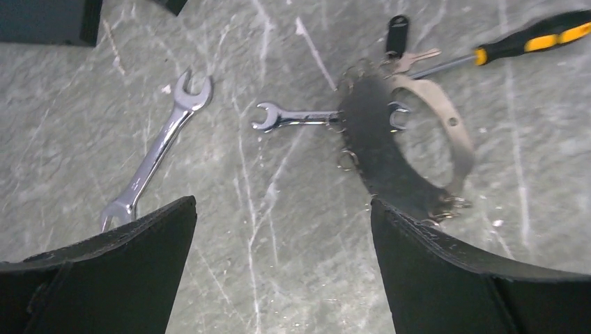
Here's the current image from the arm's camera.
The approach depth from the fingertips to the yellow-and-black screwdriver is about 7.8 in.
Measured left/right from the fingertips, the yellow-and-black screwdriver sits 10.0 in right.
